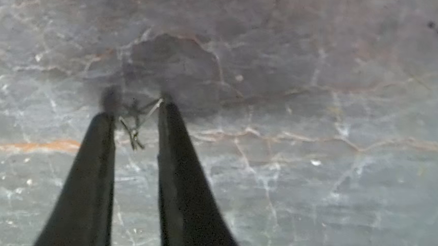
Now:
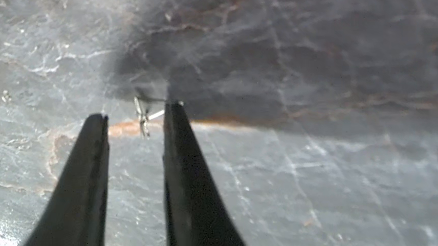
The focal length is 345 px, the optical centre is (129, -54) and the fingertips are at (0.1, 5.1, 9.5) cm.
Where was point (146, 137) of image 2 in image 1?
out of view
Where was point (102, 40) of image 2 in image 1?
out of view
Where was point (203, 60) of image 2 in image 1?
[60, 96]
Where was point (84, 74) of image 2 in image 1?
out of view
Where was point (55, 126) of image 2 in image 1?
out of view
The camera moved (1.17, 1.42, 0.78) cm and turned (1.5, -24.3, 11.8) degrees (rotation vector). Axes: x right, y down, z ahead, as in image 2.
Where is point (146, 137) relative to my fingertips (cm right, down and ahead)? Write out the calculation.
In image 1: out of view, so can't triangulate
Estimated depth ≈ 10.9 cm
Right of the camera ≈ 0.5 cm
Down from the camera ≈ 5.6 cm
Offset = (right, down, depth) - fingertips = (0.5, 5.6, 10.9) - (0.1, 5.1, 9.5) = (0.4, 0.5, 1.4) cm
Is that point where the fingertips would close? maybe
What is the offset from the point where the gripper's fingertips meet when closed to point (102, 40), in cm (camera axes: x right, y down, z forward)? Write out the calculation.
In image 1: out of view, so can't triangulate
Estimated depth ≈ 9.3 cm
Right of the camera ≈ -0.8 cm
Down from the camera ≈ 2.4 cm
Offset = (right, down, depth) - fingertips = (-0.8, 2.4, 9.3) - (0.1, 5.1, 9.5) = (-0.9, -2.7, -0.2) cm
Is that point where the fingertips would close? no
